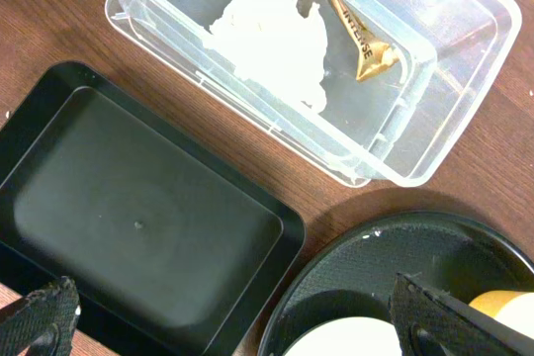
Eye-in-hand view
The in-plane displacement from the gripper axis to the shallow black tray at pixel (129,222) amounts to 0.105m to the left and 0.103m down.
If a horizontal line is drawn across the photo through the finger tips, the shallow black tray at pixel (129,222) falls above it.
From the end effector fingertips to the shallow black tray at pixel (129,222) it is 0.239m.
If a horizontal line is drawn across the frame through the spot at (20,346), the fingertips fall above it.
